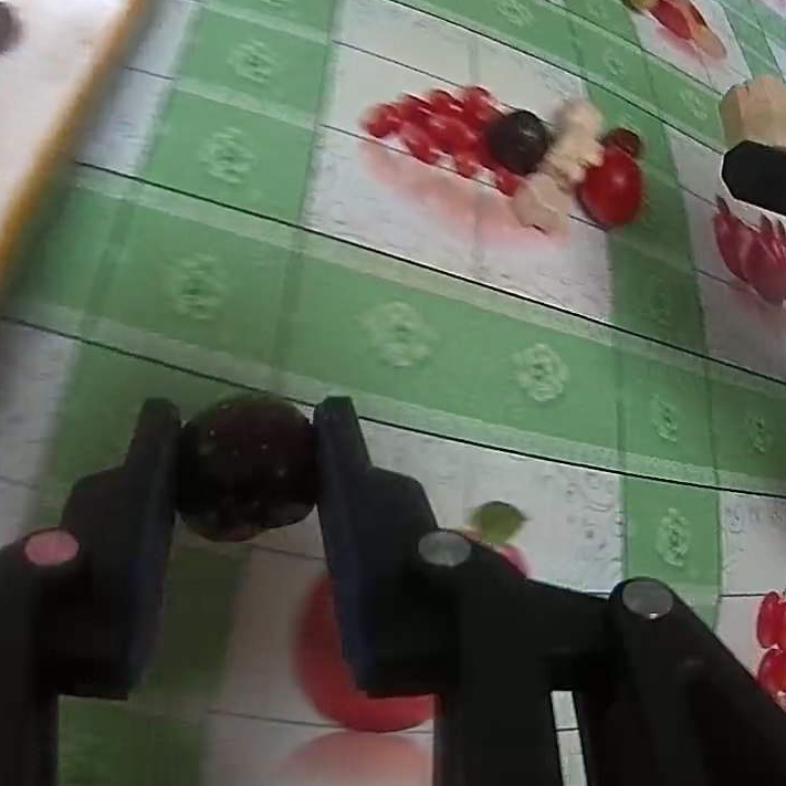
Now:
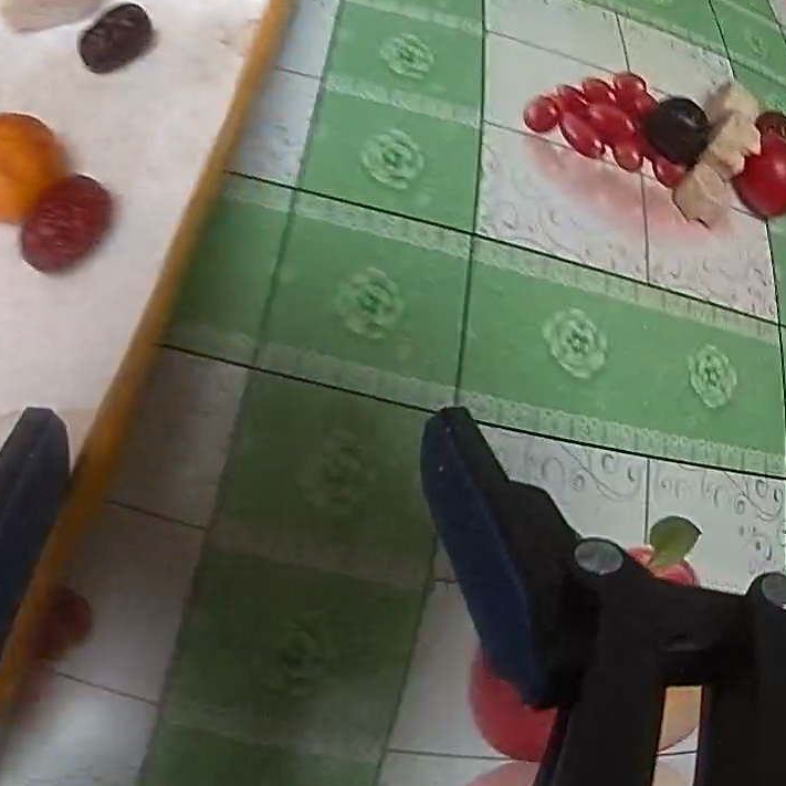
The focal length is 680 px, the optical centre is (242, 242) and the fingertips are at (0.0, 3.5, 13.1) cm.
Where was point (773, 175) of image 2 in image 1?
[612, 186]
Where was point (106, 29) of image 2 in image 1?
out of view
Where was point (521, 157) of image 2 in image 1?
[356, 160]
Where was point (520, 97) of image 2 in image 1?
[360, 104]
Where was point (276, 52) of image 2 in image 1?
[129, 53]
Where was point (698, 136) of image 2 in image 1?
[537, 147]
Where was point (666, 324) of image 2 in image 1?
[494, 321]
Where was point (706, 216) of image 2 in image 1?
[543, 223]
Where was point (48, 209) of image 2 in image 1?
out of view
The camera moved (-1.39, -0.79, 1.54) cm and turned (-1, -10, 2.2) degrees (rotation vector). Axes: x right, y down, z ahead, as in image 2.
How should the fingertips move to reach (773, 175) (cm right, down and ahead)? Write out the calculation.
Same point in image 1: (612, 186)
Lens distortion: too large to triangulate
Depth by eye ≈ 19.9 cm
Right of the camera ≈ 20.1 cm
Down from the camera ≈ -2.6 cm
From the fingertips = (right, down, depth) - fingertips = (20.1, -2.6, 19.9) - (0.0, 3.5, 13.1) = (20.1, -6.1, 6.8) cm
Between the fingers? no
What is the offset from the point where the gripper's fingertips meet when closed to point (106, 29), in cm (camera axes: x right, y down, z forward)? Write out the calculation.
Same point in image 1: out of view, so can't triangulate
Depth by eye ≈ 21.8 cm
Right of the camera ≈ -4.6 cm
Down from the camera ≈ -7.2 cm
From the fingertips = (right, down, depth) - fingertips = (-4.6, -7.2, 21.8) - (0.0, 3.5, 13.1) = (-4.6, -10.7, 8.7) cm
Between the fingers? no
